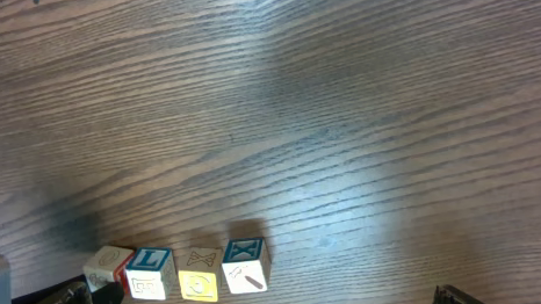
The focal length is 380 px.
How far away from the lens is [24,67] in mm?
264

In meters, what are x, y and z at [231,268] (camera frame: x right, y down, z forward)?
(-0.029, 0.088, 0.280)

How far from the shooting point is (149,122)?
10.67 inches

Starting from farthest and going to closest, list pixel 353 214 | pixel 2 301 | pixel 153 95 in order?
pixel 353 214
pixel 153 95
pixel 2 301

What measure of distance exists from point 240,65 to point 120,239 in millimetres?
187

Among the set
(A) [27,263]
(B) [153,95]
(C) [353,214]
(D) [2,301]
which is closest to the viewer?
(D) [2,301]

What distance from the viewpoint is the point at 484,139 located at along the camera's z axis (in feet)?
0.821

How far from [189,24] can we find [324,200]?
15.4 centimetres

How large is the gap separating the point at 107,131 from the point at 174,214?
3.25 inches

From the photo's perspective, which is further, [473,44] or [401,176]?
[401,176]

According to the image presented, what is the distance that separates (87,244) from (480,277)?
12.91 inches

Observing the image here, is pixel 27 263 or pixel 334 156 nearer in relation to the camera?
pixel 334 156

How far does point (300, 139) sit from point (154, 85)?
0.351 ft

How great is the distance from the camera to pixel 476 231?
27.8cm

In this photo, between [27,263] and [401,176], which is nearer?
[401,176]

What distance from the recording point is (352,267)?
11.93 inches

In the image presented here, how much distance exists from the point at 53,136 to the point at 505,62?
12.39 inches

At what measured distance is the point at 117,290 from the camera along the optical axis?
0.956ft

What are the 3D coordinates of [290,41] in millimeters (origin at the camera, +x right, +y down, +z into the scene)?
(13, -69, 238)

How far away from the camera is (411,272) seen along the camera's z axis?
0.981ft

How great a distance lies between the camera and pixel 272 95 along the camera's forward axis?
0.831 ft

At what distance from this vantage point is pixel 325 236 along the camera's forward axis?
0.964 feet

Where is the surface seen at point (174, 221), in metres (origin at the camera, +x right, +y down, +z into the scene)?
(-0.078, 0.057, 0.304)
